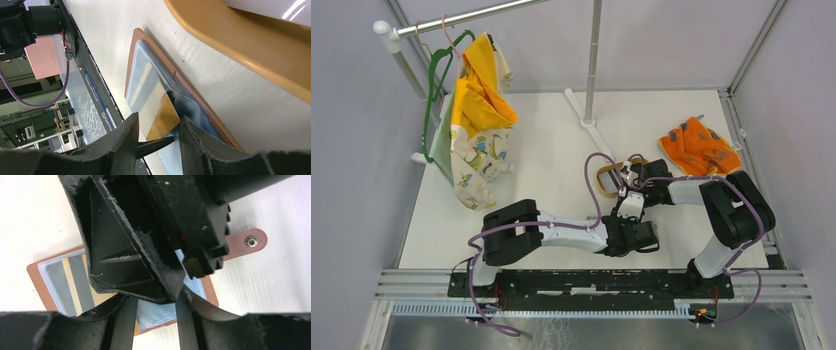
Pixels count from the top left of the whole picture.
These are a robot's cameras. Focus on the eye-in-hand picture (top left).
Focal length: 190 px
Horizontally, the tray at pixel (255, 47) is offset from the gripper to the right.
